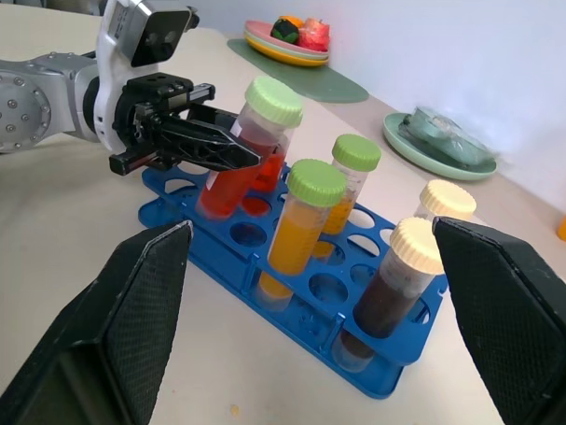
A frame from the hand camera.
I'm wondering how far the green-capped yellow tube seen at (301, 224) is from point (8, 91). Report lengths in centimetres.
Roughly 21.0 cm in a straight line.
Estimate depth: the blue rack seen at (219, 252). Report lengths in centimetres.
Its depth is about 26.6 cm.
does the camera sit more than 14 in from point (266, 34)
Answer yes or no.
Yes.
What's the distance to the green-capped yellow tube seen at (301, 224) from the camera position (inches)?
Roughly 8.7 in.
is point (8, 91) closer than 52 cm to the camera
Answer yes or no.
Yes.
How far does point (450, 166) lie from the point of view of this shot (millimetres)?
I'd estimate 562 mm.
